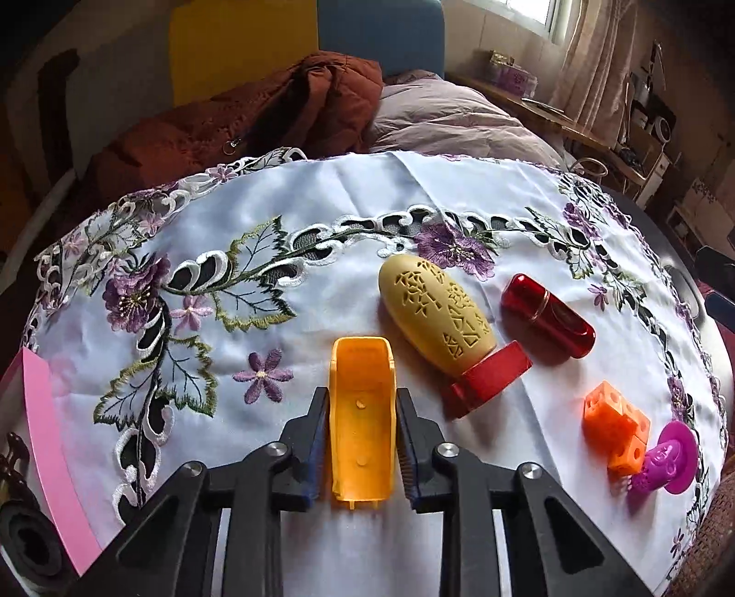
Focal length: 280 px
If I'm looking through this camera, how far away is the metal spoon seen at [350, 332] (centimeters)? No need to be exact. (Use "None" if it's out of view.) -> None
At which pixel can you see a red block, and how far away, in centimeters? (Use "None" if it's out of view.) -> [490, 378], 11 centimeters
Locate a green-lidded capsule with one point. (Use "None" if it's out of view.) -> None
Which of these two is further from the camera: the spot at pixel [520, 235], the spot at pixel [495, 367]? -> spot at pixel [520, 235]
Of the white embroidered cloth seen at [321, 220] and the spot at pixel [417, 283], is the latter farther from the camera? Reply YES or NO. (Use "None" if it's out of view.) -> NO
